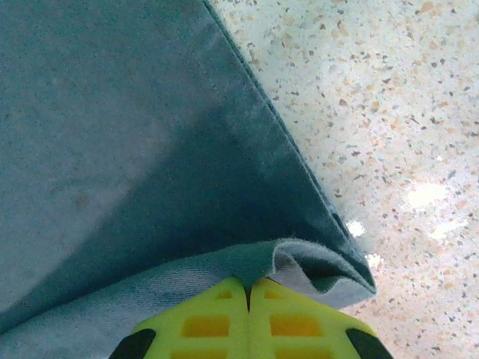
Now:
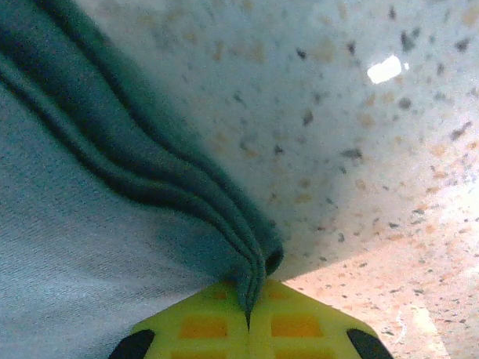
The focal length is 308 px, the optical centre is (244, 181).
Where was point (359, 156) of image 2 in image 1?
[439, 349]
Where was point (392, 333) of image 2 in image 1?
out of view
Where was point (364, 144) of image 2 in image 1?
[440, 345]
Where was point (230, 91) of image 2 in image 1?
[393, 327]
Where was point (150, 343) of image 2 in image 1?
on the gripper
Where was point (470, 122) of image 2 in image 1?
out of view
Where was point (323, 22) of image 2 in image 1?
[424, 313]
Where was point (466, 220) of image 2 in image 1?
out of view
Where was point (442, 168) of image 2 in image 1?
[475, 357]
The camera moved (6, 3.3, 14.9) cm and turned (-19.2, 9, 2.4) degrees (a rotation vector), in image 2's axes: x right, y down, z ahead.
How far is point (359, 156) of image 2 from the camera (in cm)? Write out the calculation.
Match in image 1: (439, 349)
Lens distortion: small
With the camera's turn undone = (439, 349) rotated by (19.2, -9, -2.4) degrees = (365, 219)
Shift in y = 219 - 156 = 63 px
Pixels from centre = 219 - 181 = 38 px
Depth = (focal length × move down - pixels from centre × move ahead) / shift = (308 × 3.3 - 38 × 14.9) / 63 = (1016.4 - 566.2) / 63 = 450.2 / 63 = 7.1 cm
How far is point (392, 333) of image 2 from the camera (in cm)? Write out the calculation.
Match in image 1: out of view, so can't triangulate
Estimated depth ≈ 12.1 cm
